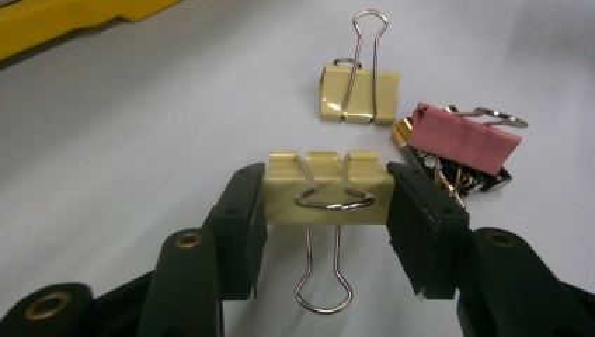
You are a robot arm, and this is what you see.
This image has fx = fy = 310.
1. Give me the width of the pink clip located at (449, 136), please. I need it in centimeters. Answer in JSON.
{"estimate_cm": 2.0}
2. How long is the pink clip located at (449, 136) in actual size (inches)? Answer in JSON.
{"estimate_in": 1.7}
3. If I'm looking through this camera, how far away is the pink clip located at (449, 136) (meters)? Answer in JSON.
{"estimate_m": 0.135}
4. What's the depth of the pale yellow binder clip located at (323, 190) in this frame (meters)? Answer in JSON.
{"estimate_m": 0.093}
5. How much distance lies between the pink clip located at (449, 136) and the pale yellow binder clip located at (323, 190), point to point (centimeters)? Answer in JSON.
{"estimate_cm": 7.6}
